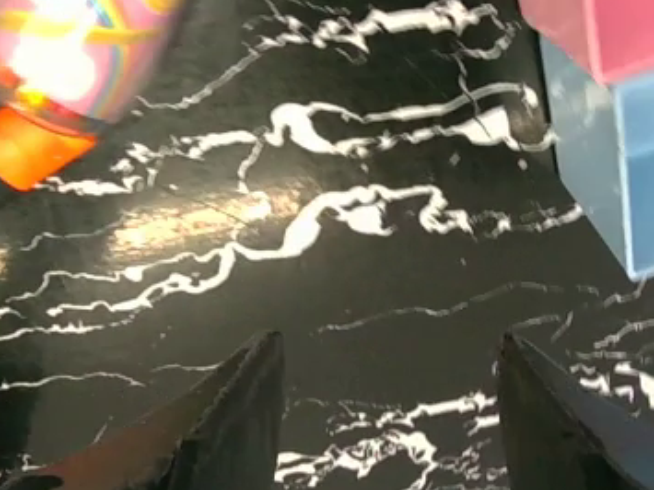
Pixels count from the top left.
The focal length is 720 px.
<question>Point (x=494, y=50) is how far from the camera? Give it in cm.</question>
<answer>26.9</answer>
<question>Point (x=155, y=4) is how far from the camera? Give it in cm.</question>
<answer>21.7</answer>
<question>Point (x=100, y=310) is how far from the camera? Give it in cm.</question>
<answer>31.3</answer>
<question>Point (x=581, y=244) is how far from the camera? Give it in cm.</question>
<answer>31.5</answer>
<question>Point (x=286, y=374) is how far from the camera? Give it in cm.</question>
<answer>33.8</answer>
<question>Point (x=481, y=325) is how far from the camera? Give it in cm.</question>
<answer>33.3</answer>
